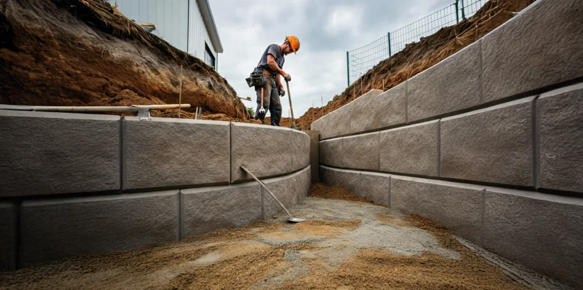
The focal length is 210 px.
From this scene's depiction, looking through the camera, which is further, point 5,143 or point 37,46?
point 37,46

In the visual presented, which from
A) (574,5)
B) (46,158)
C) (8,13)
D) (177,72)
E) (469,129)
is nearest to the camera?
(574,5)

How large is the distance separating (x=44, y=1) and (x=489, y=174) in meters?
6.05

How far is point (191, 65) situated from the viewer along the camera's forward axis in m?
6.14

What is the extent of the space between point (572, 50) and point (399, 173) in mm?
2036

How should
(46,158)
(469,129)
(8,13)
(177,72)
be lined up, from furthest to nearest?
1. (177,72)
2. (8,13)
3. (469,129)
4. (46,158)

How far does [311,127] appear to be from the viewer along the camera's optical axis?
6578 millimetres

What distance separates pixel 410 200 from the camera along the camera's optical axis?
2.77 m

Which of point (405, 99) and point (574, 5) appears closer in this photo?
point (574, 5)

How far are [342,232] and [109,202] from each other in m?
2.08

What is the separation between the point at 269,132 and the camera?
2.71 m

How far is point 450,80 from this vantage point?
2205 mm

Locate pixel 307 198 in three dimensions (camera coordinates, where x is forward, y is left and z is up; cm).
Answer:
(398, -30, -101)

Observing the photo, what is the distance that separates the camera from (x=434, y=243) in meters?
1.90

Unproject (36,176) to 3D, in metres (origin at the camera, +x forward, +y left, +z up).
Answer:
(1.49, 1.79, -0.22)

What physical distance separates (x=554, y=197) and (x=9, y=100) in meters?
5.47

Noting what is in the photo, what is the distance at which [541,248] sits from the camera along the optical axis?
1.37m

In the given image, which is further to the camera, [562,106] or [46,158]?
[46,158]

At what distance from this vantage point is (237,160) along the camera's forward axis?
7.59 ft

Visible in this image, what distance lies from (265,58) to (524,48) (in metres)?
3.85

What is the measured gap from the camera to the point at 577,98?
1209mm

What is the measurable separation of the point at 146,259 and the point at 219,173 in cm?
88

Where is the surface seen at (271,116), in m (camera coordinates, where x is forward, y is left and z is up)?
(4.63, 0.43, 0.61)
